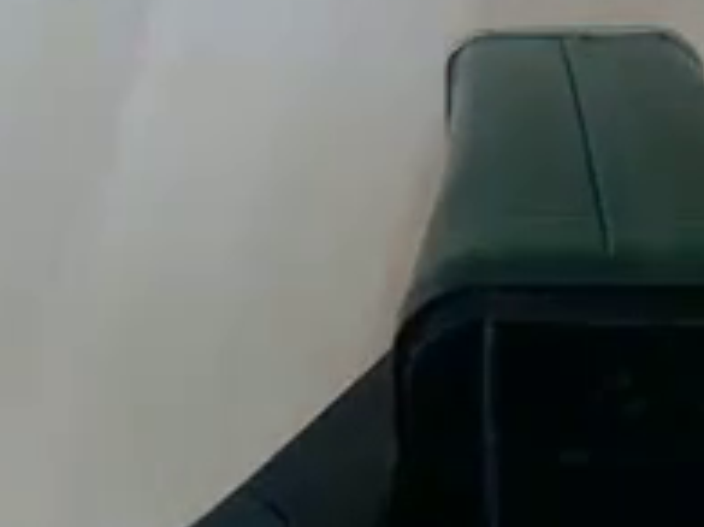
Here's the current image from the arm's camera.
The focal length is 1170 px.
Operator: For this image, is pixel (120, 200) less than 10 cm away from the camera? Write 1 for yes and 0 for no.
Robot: 0
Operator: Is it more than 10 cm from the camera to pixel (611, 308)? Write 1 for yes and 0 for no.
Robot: 0
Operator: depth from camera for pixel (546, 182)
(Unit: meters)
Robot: 0.092 m
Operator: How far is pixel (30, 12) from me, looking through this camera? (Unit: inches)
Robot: 6.9 in
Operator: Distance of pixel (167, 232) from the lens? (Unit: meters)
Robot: 0.177 m
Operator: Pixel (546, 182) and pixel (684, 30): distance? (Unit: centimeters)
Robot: 9.5 cm
